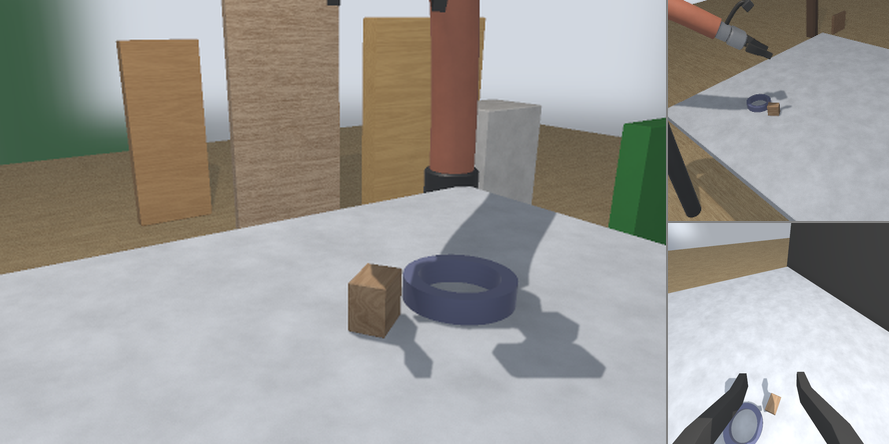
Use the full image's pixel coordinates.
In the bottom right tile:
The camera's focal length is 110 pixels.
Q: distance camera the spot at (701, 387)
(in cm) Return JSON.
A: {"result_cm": 38.3}
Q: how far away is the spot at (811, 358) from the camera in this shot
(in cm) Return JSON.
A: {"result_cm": 47.2}
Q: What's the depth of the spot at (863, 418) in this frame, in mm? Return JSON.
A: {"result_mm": 352}
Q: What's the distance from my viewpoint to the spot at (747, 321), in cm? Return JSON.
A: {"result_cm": 58.2}
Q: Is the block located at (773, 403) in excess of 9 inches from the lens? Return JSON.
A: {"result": true}
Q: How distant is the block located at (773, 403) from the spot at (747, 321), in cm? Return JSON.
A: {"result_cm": 39.6}
